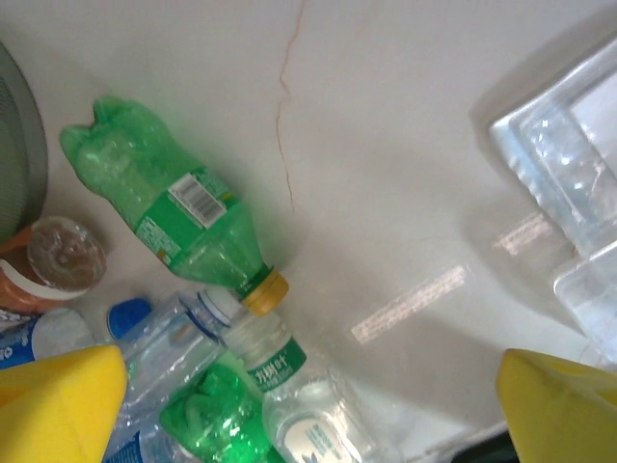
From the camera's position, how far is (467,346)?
0.266m

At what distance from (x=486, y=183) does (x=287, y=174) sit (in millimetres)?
126

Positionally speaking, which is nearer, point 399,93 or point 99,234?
point 399,93

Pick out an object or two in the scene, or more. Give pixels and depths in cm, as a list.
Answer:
- brown-labelled bottle (48, 266): 24.6 cm
- yellow cap (267, 292): 23.8 cm

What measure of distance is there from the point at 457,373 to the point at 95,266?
275 millimetres

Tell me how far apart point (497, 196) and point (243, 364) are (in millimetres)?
202

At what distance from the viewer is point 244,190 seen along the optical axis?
0.264 meters

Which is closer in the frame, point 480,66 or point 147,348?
point 480,66

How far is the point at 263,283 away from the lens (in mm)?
237

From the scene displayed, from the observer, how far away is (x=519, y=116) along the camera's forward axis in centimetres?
21.7

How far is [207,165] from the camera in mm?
264

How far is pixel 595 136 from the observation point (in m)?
0.212

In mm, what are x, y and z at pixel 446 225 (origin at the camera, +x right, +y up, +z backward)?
(91, 4, -245)

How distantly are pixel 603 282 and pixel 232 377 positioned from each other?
25.0 cm

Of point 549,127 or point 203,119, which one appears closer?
point 549,127

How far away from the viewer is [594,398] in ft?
0.221

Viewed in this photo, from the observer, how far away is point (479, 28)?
212mm

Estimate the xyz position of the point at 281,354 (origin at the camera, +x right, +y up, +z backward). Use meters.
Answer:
(-0.017, -0.083, -0.257)
